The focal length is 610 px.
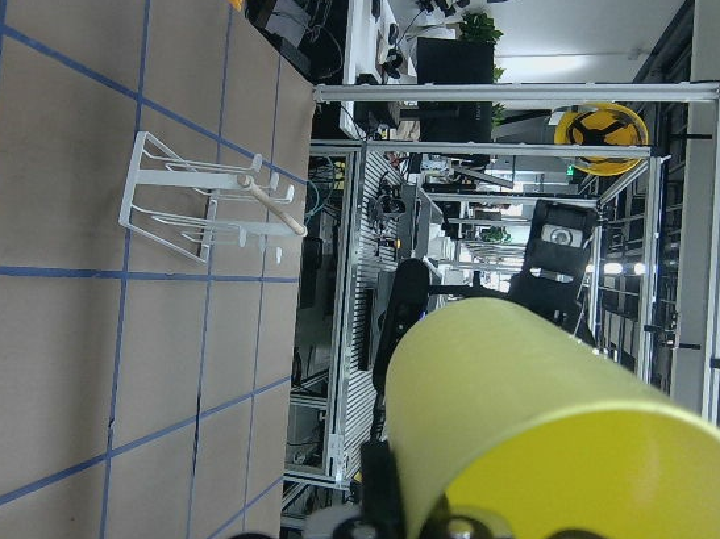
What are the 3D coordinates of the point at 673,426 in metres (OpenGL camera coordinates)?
(0.073, -0.037, -0.144)

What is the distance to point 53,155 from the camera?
66.3 cm

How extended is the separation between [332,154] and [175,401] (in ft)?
4.350

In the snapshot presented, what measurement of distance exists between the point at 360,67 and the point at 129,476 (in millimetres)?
1707

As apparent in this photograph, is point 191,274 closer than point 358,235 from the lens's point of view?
Yes

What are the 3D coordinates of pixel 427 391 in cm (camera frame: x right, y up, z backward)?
(1.5, -2.8, -14.2)

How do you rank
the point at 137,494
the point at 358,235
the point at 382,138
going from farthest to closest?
the point at 382,138 → the point at 358,235 → the point at 137,494

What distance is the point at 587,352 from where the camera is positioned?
5.54 inches

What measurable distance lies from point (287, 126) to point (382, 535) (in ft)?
4.241

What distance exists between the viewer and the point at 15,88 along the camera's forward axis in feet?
1.985

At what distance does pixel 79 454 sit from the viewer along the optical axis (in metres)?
0.746

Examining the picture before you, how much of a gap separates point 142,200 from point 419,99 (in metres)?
0.805

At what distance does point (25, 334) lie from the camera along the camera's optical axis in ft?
2.120

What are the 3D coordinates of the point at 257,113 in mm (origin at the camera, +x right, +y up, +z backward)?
(-200, 304, -1179)

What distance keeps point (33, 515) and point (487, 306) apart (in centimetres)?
69.1

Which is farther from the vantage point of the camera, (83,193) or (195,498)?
(195,498)

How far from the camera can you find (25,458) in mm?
658

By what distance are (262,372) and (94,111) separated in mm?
726

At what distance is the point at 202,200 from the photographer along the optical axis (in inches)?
39.05

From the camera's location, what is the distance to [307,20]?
4.476 feet

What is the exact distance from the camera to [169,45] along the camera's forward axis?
2.834ft

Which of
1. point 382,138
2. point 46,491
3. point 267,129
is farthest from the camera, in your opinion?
point 382,138

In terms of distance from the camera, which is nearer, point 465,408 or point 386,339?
point 465,408
